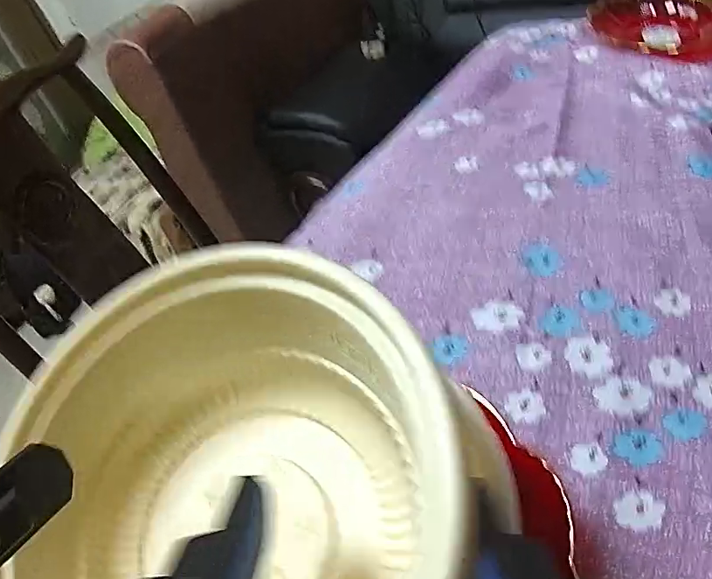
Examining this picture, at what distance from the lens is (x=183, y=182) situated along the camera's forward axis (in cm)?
138.2

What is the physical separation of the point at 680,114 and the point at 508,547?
1.373 ft

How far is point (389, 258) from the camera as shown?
0.346 metres

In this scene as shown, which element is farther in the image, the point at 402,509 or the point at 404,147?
the point at 404,147

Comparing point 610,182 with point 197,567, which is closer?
point 197,567

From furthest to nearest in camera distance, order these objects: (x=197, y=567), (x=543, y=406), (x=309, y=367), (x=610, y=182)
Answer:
(x=610, y=182)
(x=543, y=406)
(x=309, y=367)
(x=197, y=567)

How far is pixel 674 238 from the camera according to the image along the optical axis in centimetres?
27.8

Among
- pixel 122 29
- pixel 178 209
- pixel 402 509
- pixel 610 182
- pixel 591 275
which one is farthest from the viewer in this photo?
pixel 122 29

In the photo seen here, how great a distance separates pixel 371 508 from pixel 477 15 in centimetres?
151.3

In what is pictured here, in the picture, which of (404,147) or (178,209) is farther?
(178,209)

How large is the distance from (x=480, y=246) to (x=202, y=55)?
3.669ft

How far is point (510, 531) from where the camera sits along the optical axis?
0.097 metres

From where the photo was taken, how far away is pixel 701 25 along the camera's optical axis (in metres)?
0.453

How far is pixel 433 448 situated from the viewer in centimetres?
9.4

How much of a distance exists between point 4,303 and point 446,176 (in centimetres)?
289.2

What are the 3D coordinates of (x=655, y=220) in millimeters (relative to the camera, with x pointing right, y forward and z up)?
(184, 293, 47)

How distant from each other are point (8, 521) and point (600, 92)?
51.0 cm

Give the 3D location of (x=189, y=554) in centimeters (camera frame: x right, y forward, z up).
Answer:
(-3.0, 8.5, -4.7)

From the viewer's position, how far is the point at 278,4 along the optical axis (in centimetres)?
133.4

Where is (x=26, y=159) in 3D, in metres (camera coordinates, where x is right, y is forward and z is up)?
(-0.454, 0.631, 0.193)

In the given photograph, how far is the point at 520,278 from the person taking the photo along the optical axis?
0.300 meters

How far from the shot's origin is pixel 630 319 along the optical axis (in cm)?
25.1

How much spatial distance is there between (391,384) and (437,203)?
0.276 metres
